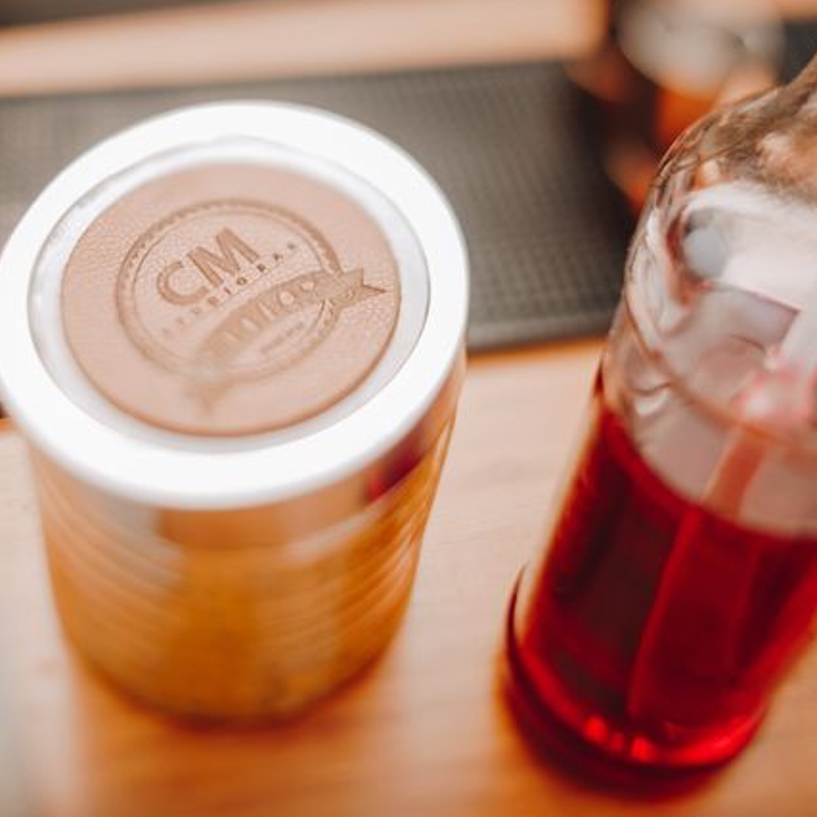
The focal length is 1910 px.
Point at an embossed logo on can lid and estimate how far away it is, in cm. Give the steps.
Pixel: (230, 297)
Edges: (66, 312), (395, 286)
Span in pixels = sqrt((395 - 66)**2 + (312 - 286)**2) = 330 px
Real span ~ 6.1 cm
Depth = focal length * real span / span in pixels = 1910 * 6.1 / 330 = 35.3 cm
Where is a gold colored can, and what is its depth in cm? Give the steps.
Pixel: (234, 397)
Edges: (222, 718), (245, 104)
Span in pixels = sqrt((245 - 222)**2 + (718 - 104)**2) = 614 px
Real span ~ 11.3 cm
Depth = focal length * real span / span in pixels = 1910 * 11.3 / 614 = 35.2 cm
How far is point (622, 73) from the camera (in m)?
0.498
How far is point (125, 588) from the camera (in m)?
0.347
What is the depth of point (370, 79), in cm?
53.0
